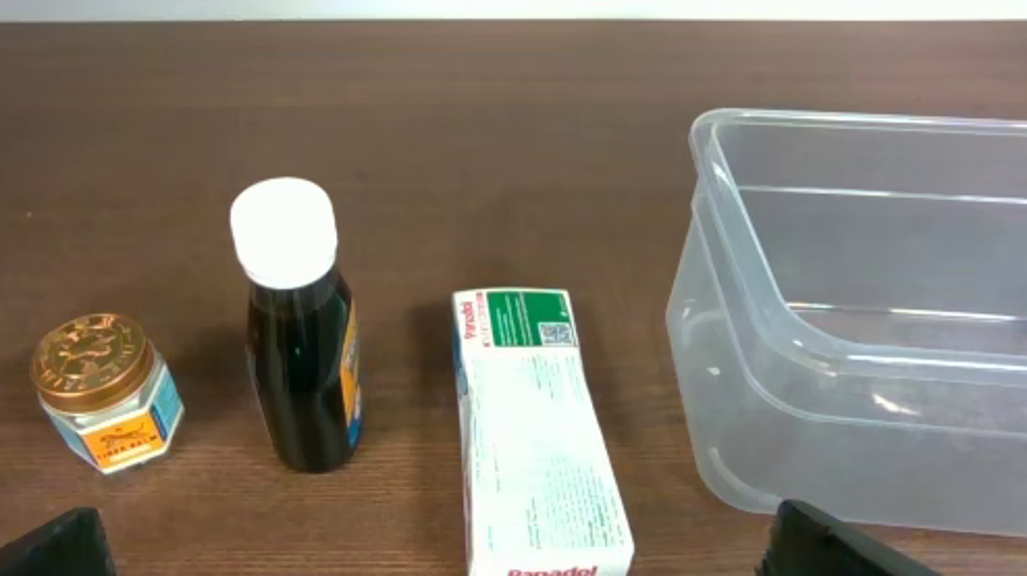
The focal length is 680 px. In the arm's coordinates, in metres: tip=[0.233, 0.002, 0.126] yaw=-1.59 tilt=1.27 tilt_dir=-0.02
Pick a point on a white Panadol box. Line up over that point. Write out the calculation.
White Panadol box: pixel (537, 437)
Spot straight below the gripper: below the picture
Gap right in the picture ≈ 0.035 m
Gap up in the picture ≈ 0.096 m
Picture right, in the arm's axes = (cos(yaw), sin(yaw)) = (cos(-1.59), sin(-1.59)) = (-0.019, -1.000)
Picture up, in the arm's axes = (-sin(yaw), cos(yaw)) = (1.000, -0.019)
Move = gap right × picture right + gap up × picture up = 0.035 × (-0.019, -1.000) + 0.096 × (1.000, -0.019) = (0.095, -0.037) m
Goal = tip + move = (0.233, 0.002) + (0.095, -0.037) = (0.328, -0.035) m
Distance to move = √(0.095² + (-0.037)²) = 0.102 m
Already lined up (within 0.02 m)? 0.102 ≥ 0.02, so no
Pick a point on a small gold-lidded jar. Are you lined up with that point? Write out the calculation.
Small gold-lidded jar: pixel (102, 394)
Spot straight below the gripper: below the picture
Gap right in the picture ≈ -0.114 m
Gap up in the picture ≈ 0.097 m
Picture right, in the arm's axes = (cos(yaw), sin(yaw)) = (cos(-1.59), sin(-1.59)) = (-0.019, -1.000)
Picture up, in the arm's axes = (-sin(yaw), cos(yaw)) = (1.000, -0.019)
Move = gap right × picture right + gap up × picture up = -0.114 × (-0.019, -1.000) + 0.097 × (1.000, -0.019) = (0.099, 0.112) m
Goal = tip + move = (0.233, 0.002) + (0.099, 0.112) = (0.332, 0.114) m
Distance to move = √(0.099² + 0.112²) = 0.149 m
Lined up (within 0.02 m)? 0.149 ≥ 0.02, so no
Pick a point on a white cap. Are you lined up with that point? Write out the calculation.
White cap: pixel (285, 233)
Spot straight below the gripper: below the picture
Gap right in the picture ≈ -0.045 m
Gap up in the picture ≈ 0.108 m
Picture right, in the arm's axes = (cos(yaw), sin(yaw)) = (cos(-1.59), sin(-1.59)) = (-0.019, -1.000)
Picture up, in the arm's axes = (-sin(yaw), cos(yaw)) = (1.000, -0.019)
Move = gap right × picture right + gap up × picture up = -0.045 × (-0.019, -1.000) + 0.108 × (1.000, -0.019) = (0.109, 0.043) m
Goal = tip + move = (0.233, 0.002) + (0.109, 0.043) = (0.342, 0.045) m
Distance to move = √(0.109² + 0.043²) = 0.117 m
Lined up (within 0.02 m)? 0.117 ≥ 0.02, so no
